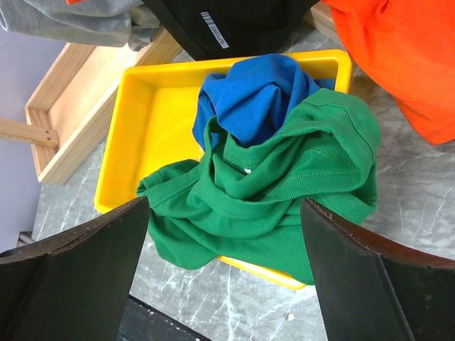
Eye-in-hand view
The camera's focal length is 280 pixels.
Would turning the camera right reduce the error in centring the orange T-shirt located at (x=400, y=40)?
Yes
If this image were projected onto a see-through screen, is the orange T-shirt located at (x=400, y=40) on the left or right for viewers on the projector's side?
Right
